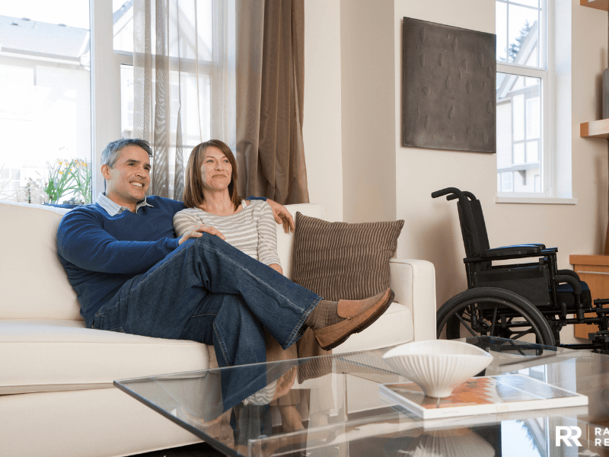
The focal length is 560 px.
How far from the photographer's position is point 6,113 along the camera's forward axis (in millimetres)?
2559

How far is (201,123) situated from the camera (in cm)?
278

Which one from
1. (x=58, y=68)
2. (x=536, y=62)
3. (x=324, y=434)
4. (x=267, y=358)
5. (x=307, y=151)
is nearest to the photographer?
(x=324, y=434)

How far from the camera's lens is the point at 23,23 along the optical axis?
262 cm

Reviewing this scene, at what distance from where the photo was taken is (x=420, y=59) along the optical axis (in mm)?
2995

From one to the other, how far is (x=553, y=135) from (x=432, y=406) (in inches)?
129

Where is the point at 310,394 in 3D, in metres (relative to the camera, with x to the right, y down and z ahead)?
(0.01, 0.32, 1.07)

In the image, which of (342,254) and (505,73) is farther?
(505,73)

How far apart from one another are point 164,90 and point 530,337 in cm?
258

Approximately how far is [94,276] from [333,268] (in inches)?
35.8

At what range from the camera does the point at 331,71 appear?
10.7ft

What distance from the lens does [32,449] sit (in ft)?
4.90

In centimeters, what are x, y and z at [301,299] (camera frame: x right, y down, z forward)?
(-1, 21, 167)

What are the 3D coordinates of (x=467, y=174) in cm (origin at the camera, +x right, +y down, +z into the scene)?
(93, -31, 319)

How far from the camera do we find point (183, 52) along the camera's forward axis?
108 inches

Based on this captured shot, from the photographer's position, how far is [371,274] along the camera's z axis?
223 cm

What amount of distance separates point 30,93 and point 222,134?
0.89 meters

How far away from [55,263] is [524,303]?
181cm

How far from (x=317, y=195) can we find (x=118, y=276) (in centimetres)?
147

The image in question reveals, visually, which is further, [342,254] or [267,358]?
[342,254]

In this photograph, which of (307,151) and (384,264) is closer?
(384,264)

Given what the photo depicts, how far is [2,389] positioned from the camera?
4.84ft

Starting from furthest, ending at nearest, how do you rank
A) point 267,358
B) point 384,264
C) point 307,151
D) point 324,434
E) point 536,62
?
point 536,62, point 307,151, point 384,264, point 267,358, point 324,434
